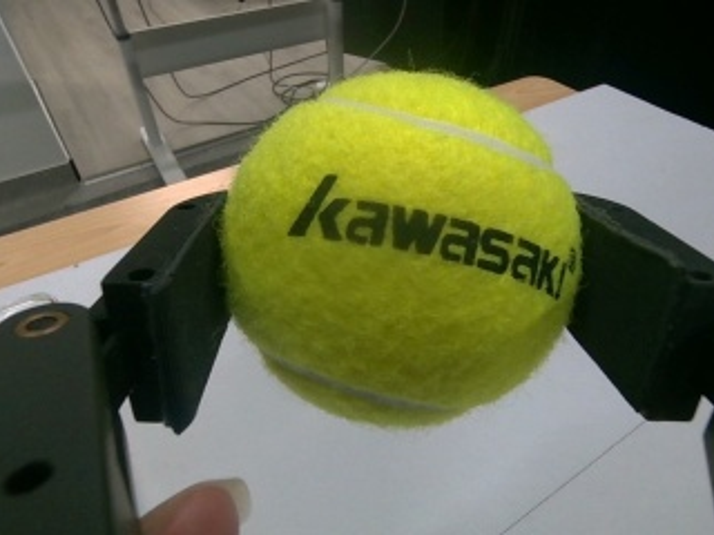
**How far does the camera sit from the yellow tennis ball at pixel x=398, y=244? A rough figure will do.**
6 cm

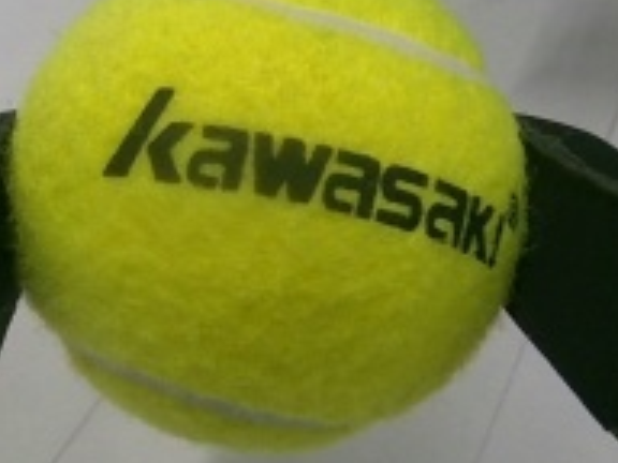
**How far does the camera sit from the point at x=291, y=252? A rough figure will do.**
6 cm

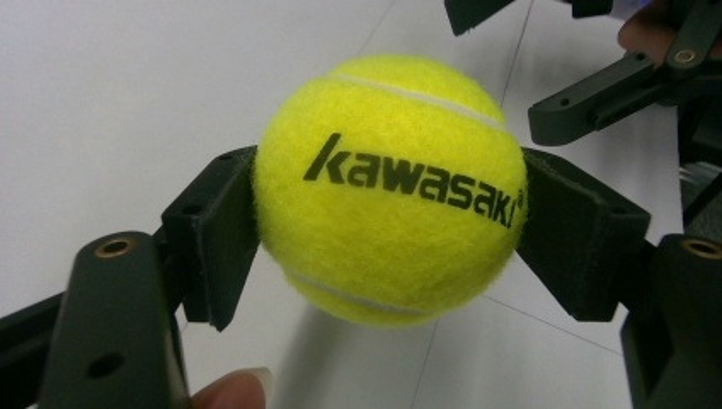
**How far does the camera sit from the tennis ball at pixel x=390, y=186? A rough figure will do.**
6 cm

